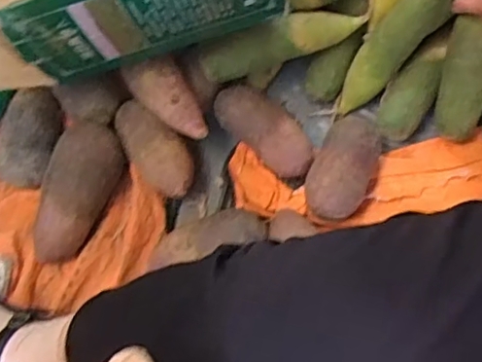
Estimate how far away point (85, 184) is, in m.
0.628
